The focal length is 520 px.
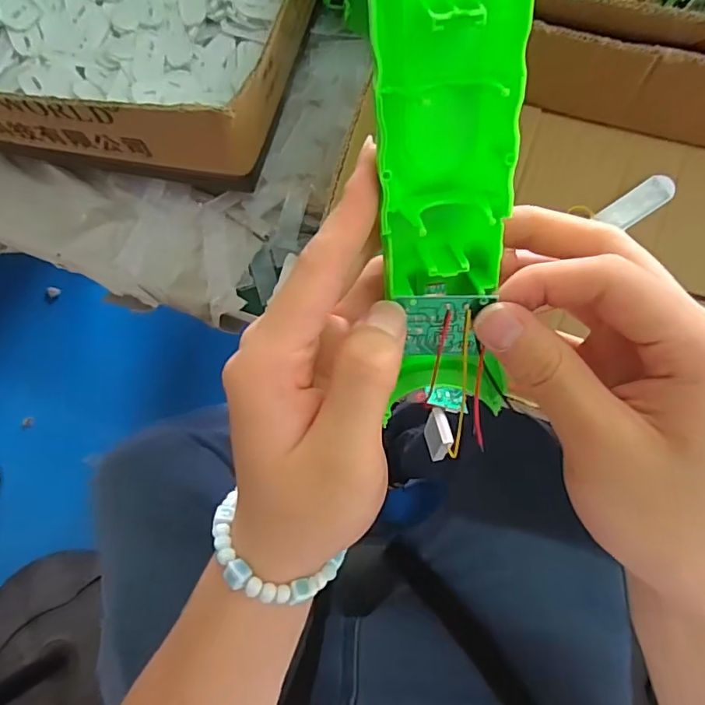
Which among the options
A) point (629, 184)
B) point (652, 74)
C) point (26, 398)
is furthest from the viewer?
point (26, 398)

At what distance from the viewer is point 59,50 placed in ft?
1.216

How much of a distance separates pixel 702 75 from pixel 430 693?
0.465 metres

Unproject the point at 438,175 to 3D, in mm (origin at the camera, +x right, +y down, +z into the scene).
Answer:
(28, -57, 168)

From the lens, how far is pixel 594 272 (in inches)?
6.40

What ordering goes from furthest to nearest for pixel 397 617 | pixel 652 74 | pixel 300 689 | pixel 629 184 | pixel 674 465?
pixel 397 617 > pixel 300 689 > pixel 629 184 > pixel 652 74 > pixel 674 465

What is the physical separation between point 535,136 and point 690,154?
0.102 meters

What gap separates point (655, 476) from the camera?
0.157 m

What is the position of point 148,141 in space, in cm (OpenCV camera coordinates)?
(-13.5, -13.9, 34.5)

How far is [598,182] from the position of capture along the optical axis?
1.196 ft

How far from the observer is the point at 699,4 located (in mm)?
318

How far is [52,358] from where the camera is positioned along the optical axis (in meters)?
1.281

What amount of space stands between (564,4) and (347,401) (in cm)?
28.9

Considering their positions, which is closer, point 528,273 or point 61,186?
point 528,273

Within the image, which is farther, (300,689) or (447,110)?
(300,689)

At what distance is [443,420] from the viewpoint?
0.276 meters

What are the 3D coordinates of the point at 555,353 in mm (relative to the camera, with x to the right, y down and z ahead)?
(67, 0, 171)

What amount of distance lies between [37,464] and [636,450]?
1.433 metres

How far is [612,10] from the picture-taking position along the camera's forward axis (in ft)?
0.976

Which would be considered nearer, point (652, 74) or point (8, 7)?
point (652, 74)

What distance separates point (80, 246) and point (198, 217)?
0.095m

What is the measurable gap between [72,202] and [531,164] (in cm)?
35.0

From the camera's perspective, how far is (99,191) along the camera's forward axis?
41.6cm
